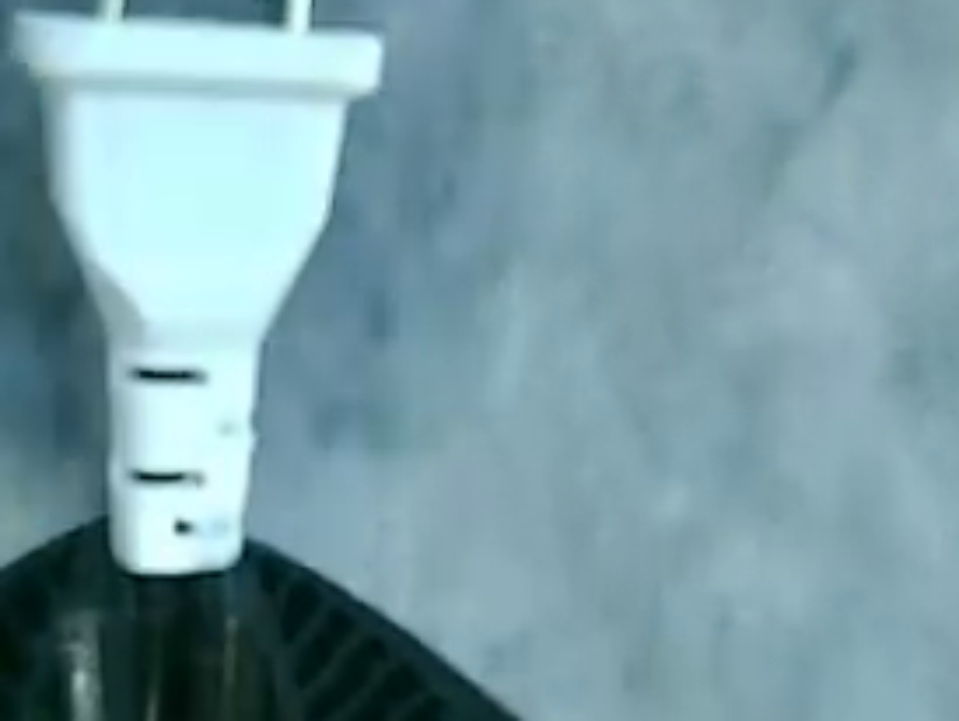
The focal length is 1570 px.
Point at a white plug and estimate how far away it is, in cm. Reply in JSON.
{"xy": [194, 131], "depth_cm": 10.7}
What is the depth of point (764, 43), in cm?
12.2
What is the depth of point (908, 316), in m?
0.128
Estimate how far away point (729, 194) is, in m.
0.125
